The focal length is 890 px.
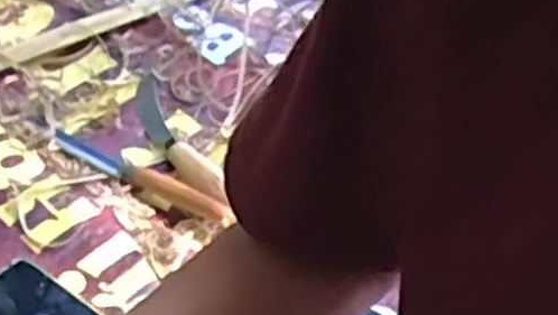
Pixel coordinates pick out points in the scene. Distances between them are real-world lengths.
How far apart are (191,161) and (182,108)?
0.259 ft

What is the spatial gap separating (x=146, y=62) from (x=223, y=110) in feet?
0.374

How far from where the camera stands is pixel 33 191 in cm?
75.0

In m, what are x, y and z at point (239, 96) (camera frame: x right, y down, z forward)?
(-0.039, -0.058, 0.857)

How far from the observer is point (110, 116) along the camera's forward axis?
0.839 metres

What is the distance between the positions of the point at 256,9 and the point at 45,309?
1.483ft

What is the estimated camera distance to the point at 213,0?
3.165 feet

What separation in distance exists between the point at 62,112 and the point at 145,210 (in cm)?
14.1

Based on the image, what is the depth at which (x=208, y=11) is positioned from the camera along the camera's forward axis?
3.113 feet

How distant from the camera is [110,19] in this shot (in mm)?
928

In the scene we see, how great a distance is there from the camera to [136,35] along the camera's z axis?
2.996 ft

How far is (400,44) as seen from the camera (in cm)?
28.2

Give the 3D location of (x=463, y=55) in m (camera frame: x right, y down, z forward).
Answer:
(0.052, -0.030, 0.271)

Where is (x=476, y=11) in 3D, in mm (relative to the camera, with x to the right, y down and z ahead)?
(54, -41, 263)

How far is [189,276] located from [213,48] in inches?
20.73

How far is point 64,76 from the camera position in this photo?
0.862 m

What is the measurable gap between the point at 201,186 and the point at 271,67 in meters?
0.182

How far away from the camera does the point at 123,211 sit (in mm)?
757
